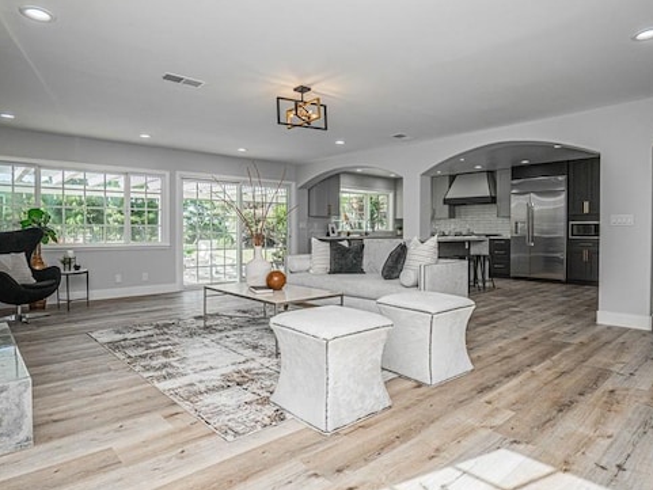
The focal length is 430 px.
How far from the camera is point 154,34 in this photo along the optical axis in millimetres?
2890

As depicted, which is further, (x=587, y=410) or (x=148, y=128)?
(x=148, y=128)

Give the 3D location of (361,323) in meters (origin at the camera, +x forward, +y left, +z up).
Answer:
(2.39, -0.20, -0.44)

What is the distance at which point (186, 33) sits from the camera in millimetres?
2875

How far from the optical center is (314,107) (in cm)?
435

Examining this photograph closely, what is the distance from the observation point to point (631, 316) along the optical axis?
181 inches

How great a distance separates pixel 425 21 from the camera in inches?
107

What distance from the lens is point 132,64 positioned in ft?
11.2

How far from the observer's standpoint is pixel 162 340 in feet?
13.2

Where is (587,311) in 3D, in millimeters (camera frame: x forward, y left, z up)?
(5521, -3344, -853)

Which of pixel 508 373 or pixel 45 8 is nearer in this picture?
pixel 45 8

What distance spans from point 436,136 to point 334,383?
470 centimetres

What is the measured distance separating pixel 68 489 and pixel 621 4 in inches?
148

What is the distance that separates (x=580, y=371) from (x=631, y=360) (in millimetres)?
620

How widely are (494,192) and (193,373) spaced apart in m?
8.16

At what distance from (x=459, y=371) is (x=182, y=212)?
18.3 feet

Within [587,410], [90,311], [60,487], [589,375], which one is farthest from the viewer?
[90,311]

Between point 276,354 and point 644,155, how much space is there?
4.22 metres

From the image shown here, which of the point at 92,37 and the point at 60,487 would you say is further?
the point at 92,37

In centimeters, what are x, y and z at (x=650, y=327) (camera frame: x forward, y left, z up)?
(449, -339, -86)

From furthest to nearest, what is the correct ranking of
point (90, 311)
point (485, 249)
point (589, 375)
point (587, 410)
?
point (485, 249)
point (90, 311)
point (589, 375)
point (587, 410)

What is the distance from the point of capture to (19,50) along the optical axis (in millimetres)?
3139

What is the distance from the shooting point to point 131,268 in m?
6.71
